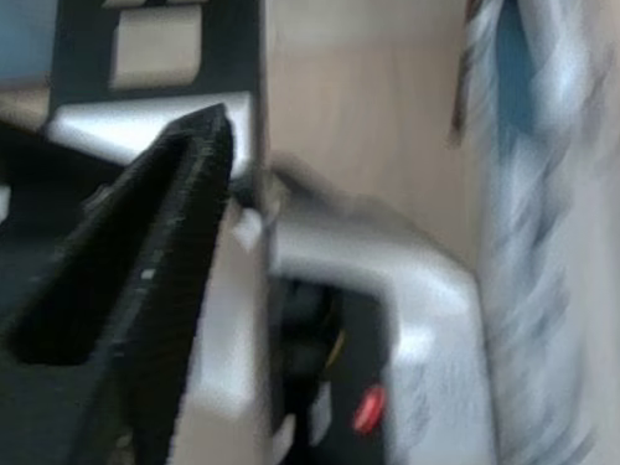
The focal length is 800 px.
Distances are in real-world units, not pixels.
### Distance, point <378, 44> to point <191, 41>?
75.5 cm

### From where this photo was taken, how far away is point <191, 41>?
60.6 cm

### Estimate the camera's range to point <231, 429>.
46.5 cm

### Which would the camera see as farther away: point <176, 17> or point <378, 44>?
point <378, 44>

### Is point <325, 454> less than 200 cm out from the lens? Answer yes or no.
yes

